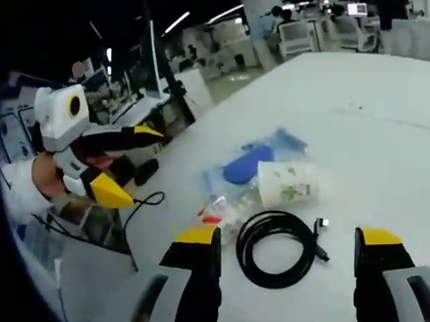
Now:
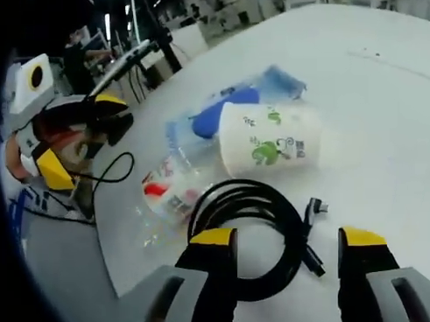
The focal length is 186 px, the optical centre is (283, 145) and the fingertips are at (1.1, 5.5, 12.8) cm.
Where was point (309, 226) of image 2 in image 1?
[317, 234]
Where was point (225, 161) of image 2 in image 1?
[263, 200]
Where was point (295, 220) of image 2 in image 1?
[308, 232]
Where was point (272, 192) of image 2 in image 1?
[291, 216]
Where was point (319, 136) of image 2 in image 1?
[319, 181]
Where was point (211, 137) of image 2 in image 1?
[244, 184]
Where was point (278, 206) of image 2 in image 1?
[296, 225]
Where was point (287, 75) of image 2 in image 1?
[293, 137]
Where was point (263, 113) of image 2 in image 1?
[284, 168]
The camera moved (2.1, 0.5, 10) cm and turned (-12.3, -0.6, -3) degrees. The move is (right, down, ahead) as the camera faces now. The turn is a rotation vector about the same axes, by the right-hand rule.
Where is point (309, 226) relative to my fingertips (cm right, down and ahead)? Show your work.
In image 1: (317, 234)
Lens distortion: too large to triangulate
Estimated depth ≈ 13.3 cm
Right of the camera ≈ 2.0 cm
Down from the camera ≈ 6.3 cm
Offset = (right, down, depth) - fingertips = (2.0, 6.3, 13.3) - (1.1, 5.5, 12.8) = (0.9, 0.8, 0.5) cm
If I closed now, would that point be between the fingertips? maybe
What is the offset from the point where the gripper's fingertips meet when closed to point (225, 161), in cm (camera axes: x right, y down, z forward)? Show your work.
In image 1: (263, 200)
Lens distortion: small
Corrected for the turn = (263, 200) rotated by (12.3, 0.6, 3) degrees = (264, 158)
Disparity in x = 264 - 225 = 39 px
Pixels from centre = 264 - 283 = -19 px
Depth = (focal length × move right - pixels from centre × move ahead) / disparity = (186 × 2.1 - (-19) × 10) / 39 = (390.6 - (-190)) / 39 = 580.6 / 39 = 14.9 cm
Right of the camera ≈ -4.8 cm
Down from the camera ≈ 1.4 cm
Offset = (right, down, depth) - fingertips = (-4.8, 1.4, 14.9) - (1.1, 5.5, 12.8) = (-5.9, -4.1, 2.1) cm
If I closed now, would that point be between the fingertips? no
